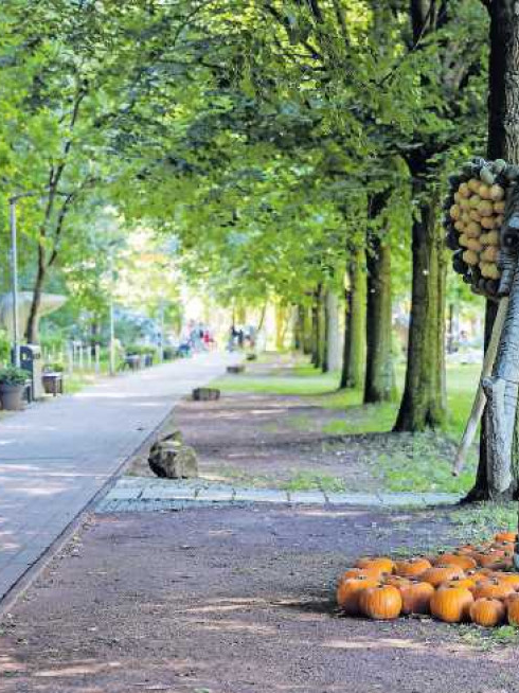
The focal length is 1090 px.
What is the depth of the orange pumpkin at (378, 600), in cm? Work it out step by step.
Edge pixels: (358, 604), (403, 604)
Real size: about 29.6 cm
Size in the image = 403 - 358 = 45 px
Depth = focal length * real size / size in the image = 1090 * 29.6 / 45 = 717.0 cm
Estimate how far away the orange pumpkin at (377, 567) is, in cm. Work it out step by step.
Edge pixels: (355, 566), (394, 566)
Real size: about 29.2 cm
Size in the image = 394 - 355 = 39 px
Depth = focal length * real size / size in the image = 1090 * 29.2 / 39 = 816.1 cm
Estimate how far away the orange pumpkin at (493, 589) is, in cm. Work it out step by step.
Edge pixels: (474, 587), (516, 591)
Real size: about 28.4 cm
Size in the image = sqrt((516 - 474)^2 + (591 - 587)^2) = 42 px
Depth = focal length * real size / size in the image = 1090 * 28.4 / 42 = 737.0 cm
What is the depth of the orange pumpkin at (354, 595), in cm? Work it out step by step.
Edge pixels: (337, 584), (378, 584)
Real size: about 27.3 cm
Size in the image = 378 - 337 = 41 px
Depth = focal length * real size / size in the image = 1090 * 27.3 / 41 = 725.8 cm
